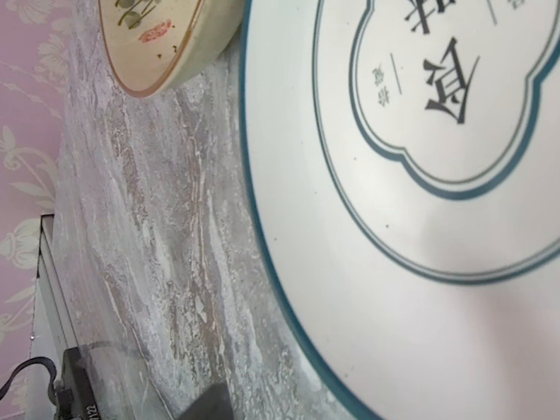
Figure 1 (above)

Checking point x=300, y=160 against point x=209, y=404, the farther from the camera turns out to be point x=300, y=160.
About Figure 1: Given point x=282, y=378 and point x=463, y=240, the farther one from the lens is point x=282, y=378.
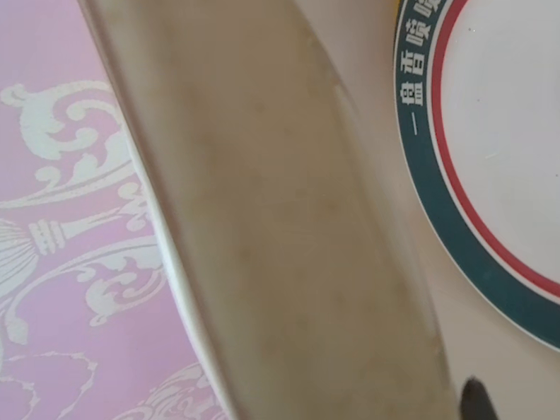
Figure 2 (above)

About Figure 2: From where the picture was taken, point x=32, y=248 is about 31 centimetres away.
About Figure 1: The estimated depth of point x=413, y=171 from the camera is 13 centimetres.
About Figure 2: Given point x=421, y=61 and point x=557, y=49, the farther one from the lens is point x=421, y=61.
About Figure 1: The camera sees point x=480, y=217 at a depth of 11 centimetres.
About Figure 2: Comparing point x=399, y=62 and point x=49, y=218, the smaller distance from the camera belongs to point x=399, y=62.
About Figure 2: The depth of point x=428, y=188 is 24 centimetres.
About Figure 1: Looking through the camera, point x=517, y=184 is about 10 centimetres away.
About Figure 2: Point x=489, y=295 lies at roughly 22 centimetres from the camera.
